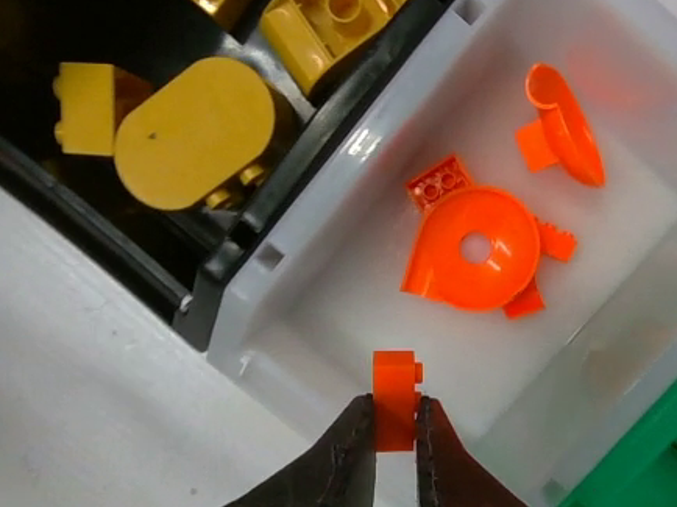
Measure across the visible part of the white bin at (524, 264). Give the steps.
True size ≈ 11.8 cm
Opposite edges: (365, 117), (661, 392)
Size in pixels = √((661 - 365)² + (392 - 117)²) = 404 px
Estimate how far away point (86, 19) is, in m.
0.219
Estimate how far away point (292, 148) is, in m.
0.176
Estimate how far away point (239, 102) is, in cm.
21.5
